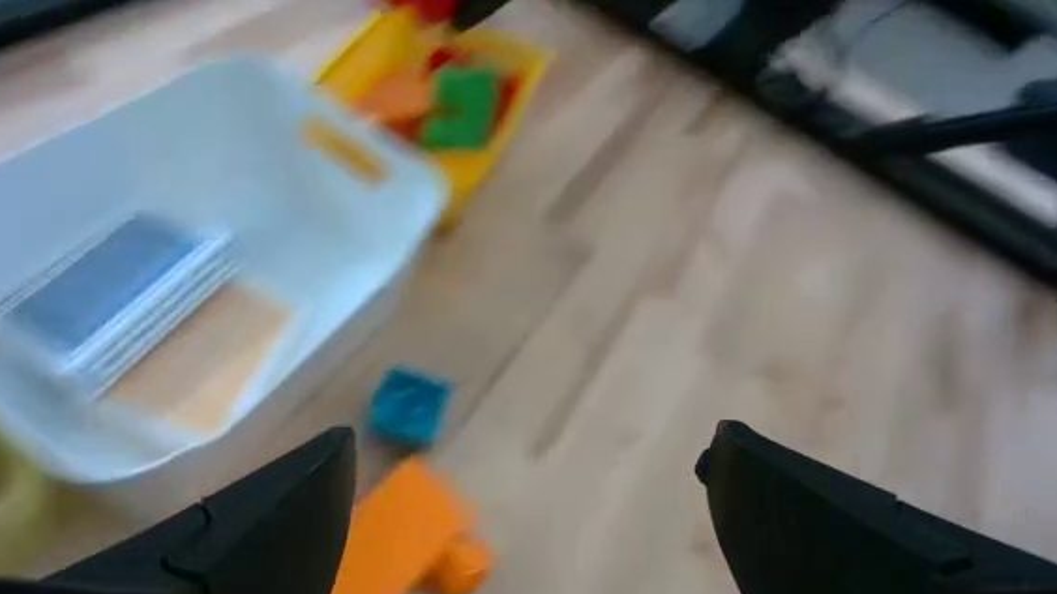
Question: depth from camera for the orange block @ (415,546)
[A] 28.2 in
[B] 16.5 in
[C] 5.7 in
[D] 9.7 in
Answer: D

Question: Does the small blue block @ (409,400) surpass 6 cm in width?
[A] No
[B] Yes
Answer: A

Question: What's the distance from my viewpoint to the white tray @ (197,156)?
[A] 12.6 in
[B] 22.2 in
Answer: A

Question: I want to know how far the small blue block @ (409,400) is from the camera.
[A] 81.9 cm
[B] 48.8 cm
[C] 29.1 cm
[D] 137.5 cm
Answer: C

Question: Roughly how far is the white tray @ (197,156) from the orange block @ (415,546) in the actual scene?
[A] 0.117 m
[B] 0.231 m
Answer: B

